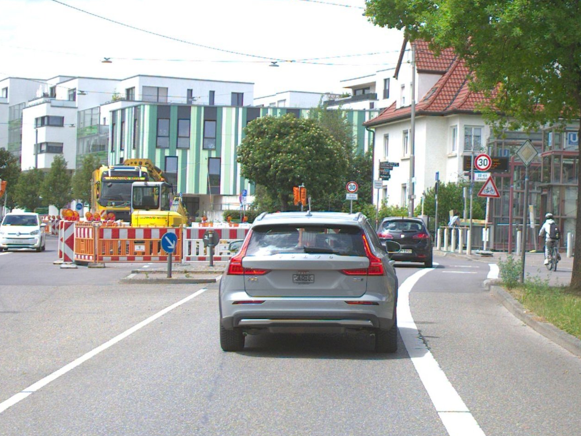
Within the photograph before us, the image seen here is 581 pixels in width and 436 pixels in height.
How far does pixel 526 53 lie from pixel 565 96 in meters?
3.36

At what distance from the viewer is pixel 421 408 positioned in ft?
39.5

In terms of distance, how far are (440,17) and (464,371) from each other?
1292cm

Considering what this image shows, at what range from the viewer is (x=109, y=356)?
52.0ft

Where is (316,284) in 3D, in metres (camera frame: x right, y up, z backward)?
(0.25, -0.65, -15.46)

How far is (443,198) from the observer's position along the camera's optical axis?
78154 mm

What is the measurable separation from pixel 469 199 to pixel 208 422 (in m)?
67.1

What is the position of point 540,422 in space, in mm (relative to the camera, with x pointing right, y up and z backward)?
(1818, -1475, -11466)

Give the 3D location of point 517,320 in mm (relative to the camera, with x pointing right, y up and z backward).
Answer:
(3126, -1404, -21750)

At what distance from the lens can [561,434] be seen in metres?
10.7

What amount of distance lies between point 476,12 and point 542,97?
7.31m

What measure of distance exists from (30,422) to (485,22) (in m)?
17.1

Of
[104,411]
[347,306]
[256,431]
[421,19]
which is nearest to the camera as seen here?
[256,431]

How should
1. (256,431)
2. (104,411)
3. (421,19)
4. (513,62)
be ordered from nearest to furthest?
(256,431), (104,411), (513,62), (421,19)

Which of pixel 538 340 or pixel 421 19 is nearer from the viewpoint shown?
pixel 538 340

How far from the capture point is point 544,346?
17.7 m

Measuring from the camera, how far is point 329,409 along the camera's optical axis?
470 inches

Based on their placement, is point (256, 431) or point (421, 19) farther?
point (421, 19)

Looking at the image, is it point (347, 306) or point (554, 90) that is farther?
point (554, 90)

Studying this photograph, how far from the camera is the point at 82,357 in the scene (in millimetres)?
15936

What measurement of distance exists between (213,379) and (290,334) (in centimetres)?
175

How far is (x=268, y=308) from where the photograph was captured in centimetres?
1537

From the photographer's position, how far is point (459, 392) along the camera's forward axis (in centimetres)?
1311
